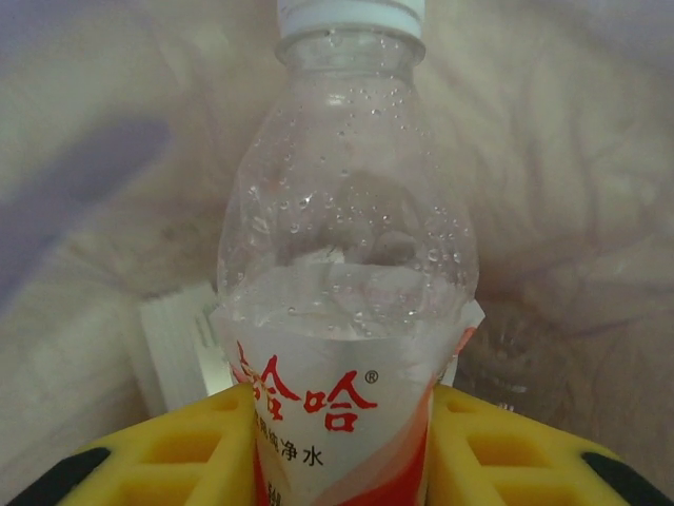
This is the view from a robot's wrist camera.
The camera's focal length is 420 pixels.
The estimated depth of the liner near column 569, row 158 from the camera is 13 cm.
The estimated depth of the red-labelled bottle near column 342, row 264 from the camera is 8 cm.
The estimated depth of the spot at pixel column 181, row 306 from the camera is 16 cm.
The estimated depth of the spot at pixel column 60, row 349 from the camera is 16 cm.
